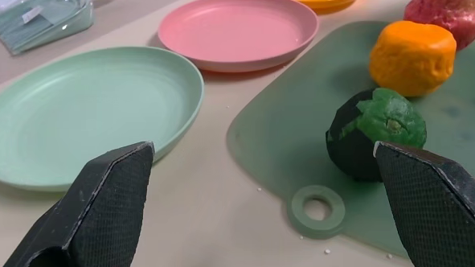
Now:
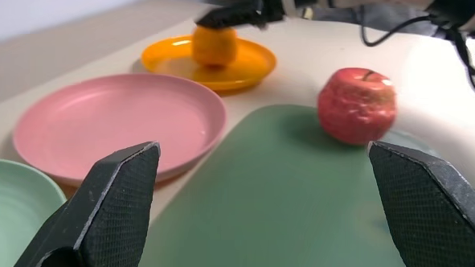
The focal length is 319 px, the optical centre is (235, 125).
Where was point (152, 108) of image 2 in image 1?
[255, 21]
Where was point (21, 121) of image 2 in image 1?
[161, 26]
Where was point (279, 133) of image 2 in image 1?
[365, 43]
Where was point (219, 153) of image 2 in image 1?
[309, 54]
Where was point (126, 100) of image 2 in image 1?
[234, 15]
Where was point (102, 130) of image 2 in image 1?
[217, 36]
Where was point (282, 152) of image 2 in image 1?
[365, 56]
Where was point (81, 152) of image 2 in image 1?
[203, 49]
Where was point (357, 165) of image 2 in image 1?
hidden
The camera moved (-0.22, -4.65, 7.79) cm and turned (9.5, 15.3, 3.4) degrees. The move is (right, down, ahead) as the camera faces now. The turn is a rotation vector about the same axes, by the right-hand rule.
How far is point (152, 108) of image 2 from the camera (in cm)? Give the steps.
In image 1: (255, 21)
Lens distortion: small
With the camera's turn undone = (255, 21) rotated by (-9.5, -15.3, -3.4) degrees = (165, 77)
Shift in y = 77 − 108 = -31 px
Pixels from centre = 77 − 125 = -48 px
Depth = (focal length × move down − pixels from centre × move ahead) / shift = (319 × (-4.65) − (-48) × 7.79) / (-31) = (-1483.35 − (-373.92)) / (-31) = -1109.43 / (-31) = 35.8 cm
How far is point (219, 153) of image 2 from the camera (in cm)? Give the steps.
In image 1: (309, 54)
Lens distortion: small
With the camera's turn undone = (309, 54) rotated by (-9.5, -15.3, -3.4) degrees = (219, 108)
Shift in y = 108 − 153 = -45 px
Pixels from centre = 108 − 125 = -17 px
Depth = (focal length × move down − pixels from centre × move ahead) / shift = (319 × (-4.65) − (-17) × 7.79) / (-45) = (-1483.35 − (-132.43)) / (-45) = -1350.92 / (-45) = 30.0 cm
